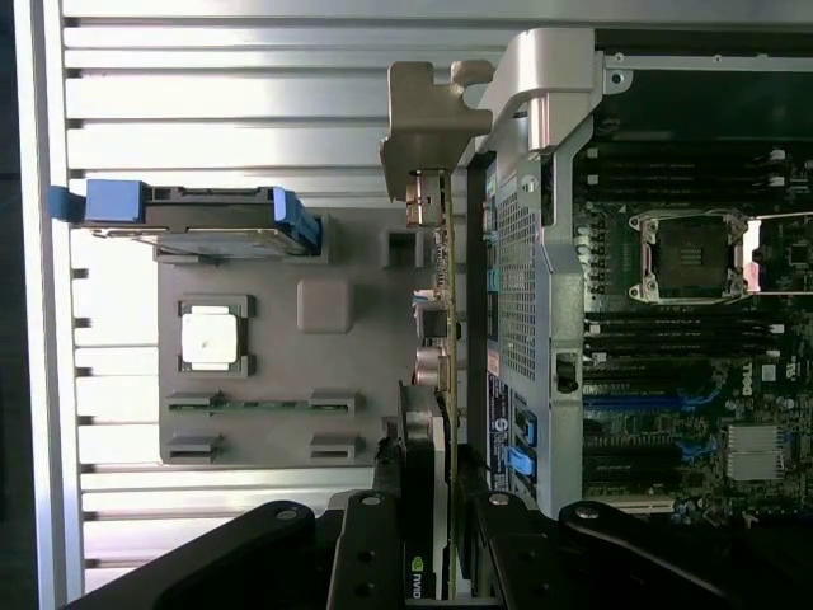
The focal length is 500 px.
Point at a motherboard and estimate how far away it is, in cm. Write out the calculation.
Location: (692, 234)
Endpoints: (692, 144), (692, 522)
Size in pixels = 522 - 144 = 378 px
Real size ~ 30.6 cm
Depth = focal length * real size / size in pixels = 500 * 30.6 / 378 = 40.5 cm
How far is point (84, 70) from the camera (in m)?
0.403
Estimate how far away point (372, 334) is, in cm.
40.8
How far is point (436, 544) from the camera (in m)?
0.134
